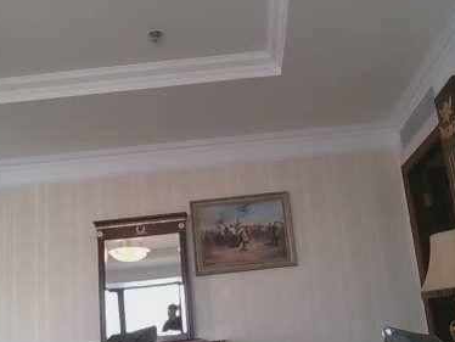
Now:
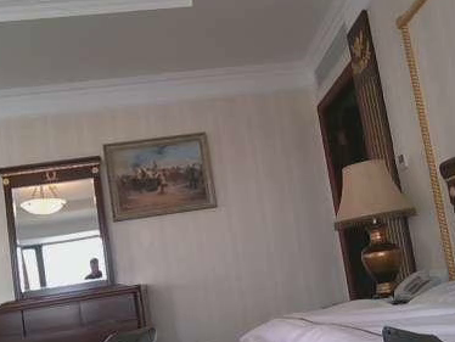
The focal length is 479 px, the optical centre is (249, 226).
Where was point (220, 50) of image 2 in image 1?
[305, 113]
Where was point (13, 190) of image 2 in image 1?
[106, 242]
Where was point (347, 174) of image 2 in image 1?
[435, 242]
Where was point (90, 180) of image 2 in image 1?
[176, 235]
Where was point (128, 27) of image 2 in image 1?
[219, 94]
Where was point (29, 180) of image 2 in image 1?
[121, 233]
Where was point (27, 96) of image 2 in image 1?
[123, 156]
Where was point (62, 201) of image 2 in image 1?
[147, 250]
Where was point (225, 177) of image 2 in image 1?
[306, 235]
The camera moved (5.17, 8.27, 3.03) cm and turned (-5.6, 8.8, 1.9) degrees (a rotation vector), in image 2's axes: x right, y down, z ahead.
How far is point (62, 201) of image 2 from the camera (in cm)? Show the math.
In image 1: (147, 250)
Lens distortion: small
Without the rotation = (147, 250) rotated by (5.6, -8.8, -1.9) degrees = (67, 208)
Disparity in y = 208 - 201 = 7 px, too small to triangulate
Depth ~ 340.2 cm
